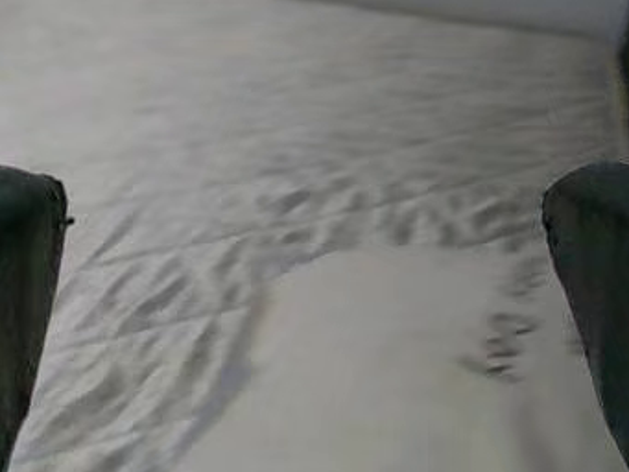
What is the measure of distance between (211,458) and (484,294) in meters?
0.192

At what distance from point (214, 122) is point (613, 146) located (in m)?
0.481

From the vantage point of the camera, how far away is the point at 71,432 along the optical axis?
55.7cm

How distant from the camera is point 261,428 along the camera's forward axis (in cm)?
38.0

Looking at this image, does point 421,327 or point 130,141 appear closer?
point 421,327

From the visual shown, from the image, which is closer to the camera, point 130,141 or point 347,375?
point 347,375

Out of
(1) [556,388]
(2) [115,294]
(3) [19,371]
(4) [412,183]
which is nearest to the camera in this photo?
(3) [19,371]

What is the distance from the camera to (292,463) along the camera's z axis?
35.8cm

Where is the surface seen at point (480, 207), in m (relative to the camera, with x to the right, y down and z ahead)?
(0.174, -0.032, 0.814)

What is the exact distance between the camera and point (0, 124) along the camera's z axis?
2.915 feet

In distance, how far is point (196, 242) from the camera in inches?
29.11

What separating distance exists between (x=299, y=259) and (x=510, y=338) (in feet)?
1.050

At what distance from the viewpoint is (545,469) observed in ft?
1.192

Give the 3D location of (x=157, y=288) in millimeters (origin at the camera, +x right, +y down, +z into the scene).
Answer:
(-143, 47, 684)

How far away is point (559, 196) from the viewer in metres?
0.103

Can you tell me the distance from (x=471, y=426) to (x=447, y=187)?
477 mm

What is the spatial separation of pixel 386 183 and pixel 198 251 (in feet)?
0.773

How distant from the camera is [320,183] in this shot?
83.5cm

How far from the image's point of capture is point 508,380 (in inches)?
16.52

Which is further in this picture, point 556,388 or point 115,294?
point 115,294

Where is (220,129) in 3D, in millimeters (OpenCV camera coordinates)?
(-116, -131, 912)

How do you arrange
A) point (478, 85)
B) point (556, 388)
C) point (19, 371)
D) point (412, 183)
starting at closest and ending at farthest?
point (19, 371), point (556, 388), point (412, 183), point (478, 85)

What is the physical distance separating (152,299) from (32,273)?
1.960 feet
